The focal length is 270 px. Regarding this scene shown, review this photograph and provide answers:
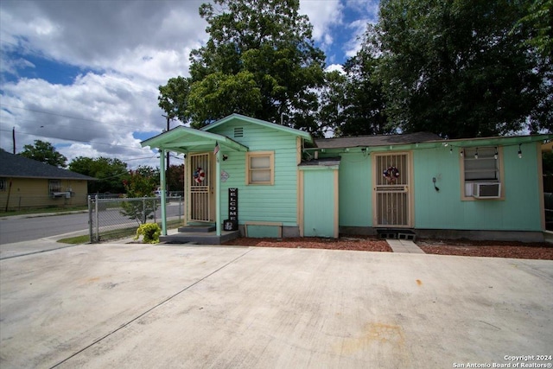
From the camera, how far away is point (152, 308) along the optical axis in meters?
3.31

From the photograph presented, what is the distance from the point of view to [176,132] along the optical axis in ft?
23.6

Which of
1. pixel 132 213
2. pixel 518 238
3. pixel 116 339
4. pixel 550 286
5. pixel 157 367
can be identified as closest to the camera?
pixel 157 367

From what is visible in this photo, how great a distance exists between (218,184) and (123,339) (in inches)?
180

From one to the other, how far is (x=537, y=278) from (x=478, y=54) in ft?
35.7

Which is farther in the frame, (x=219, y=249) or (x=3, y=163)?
(x=3, y=163)

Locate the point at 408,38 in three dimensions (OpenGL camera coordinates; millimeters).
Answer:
(5829, 6460, -11742)

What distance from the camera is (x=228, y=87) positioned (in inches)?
531

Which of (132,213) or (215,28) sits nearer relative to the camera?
(132,213)

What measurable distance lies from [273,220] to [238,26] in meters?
14.4

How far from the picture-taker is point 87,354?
2.48m

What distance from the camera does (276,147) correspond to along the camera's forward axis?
8.08 metres

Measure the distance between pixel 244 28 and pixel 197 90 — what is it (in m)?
6.41

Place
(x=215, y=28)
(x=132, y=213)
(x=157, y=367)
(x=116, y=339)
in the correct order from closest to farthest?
(x=157, y=367) < (x=116, y=339) < (x=132, y=213) < (x=215, y=28)

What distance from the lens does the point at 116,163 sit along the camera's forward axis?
4906 cm

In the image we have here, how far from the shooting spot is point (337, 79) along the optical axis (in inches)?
709

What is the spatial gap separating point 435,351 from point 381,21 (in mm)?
14986

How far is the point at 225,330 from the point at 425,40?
523 inches

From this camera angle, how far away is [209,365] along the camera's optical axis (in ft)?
7.31

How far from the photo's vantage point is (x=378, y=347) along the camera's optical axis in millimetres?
2418

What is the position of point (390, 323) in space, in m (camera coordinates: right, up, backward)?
(1.21, -1.48, -2.83)

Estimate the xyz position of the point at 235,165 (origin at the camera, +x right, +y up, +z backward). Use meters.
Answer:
(-1.30, 0.60, -8.44)
